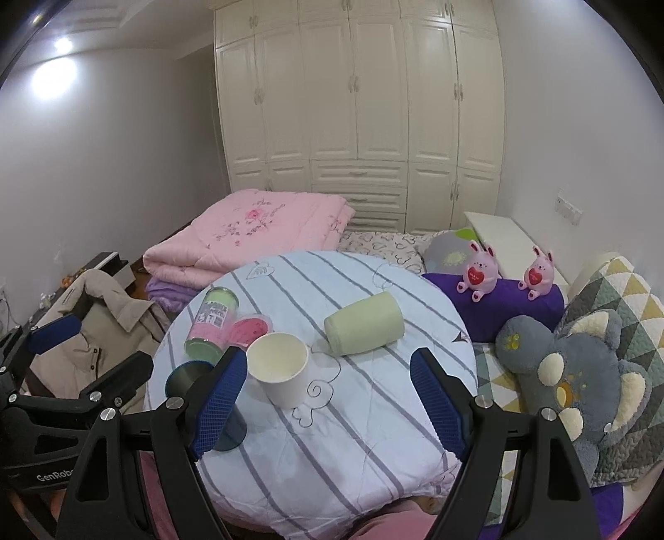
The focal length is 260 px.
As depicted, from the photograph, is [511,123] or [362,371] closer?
[362,371]

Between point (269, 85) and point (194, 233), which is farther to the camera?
point (269, 85)

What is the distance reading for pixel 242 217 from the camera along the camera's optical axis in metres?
1.346

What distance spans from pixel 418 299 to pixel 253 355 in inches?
12.62

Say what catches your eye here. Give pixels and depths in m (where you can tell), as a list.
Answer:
- blue tin cup (187, 376): 0.235 m
- purple cushion (498, 308): 0.648 m
- pink plastic cup (249, 330): 0.372 m
- white paper cup (282, 374)
- grey plush pillow (573, 374)

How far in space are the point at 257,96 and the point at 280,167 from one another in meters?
0.678

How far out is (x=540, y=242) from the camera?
109.9cm

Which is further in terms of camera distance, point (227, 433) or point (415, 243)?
point (415, 243)

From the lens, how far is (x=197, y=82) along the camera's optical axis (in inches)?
90.28

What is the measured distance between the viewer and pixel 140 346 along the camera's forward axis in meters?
0.623

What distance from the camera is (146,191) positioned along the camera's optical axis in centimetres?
211.8

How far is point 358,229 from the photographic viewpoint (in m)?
2.157

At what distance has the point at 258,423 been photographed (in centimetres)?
28.6

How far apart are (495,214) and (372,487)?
2.213 meters

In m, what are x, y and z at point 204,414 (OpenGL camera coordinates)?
(-0.041, -0.043, -0.070)

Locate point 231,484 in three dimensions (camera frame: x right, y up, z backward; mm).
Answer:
(-111, -230, -213)

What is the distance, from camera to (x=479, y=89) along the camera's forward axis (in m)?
1.235

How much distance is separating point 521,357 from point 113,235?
2981mm
